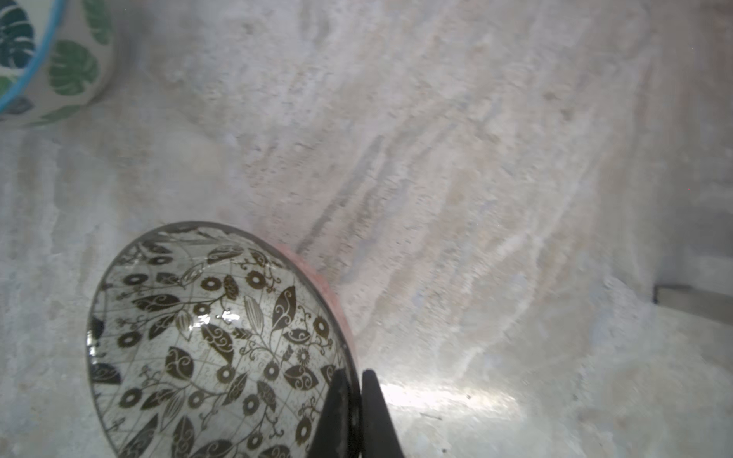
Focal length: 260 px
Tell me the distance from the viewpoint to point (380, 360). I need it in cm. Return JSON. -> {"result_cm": 15.5}
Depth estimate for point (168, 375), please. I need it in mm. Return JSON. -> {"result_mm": 119}
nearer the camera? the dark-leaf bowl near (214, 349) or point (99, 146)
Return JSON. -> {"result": "dark-leaf bowl near (214, 349)"}
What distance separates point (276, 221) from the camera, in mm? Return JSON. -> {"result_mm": 152}
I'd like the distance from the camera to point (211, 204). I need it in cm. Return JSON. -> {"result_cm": 15.1}
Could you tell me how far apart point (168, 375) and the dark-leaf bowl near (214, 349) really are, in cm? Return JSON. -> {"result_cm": 2.1}
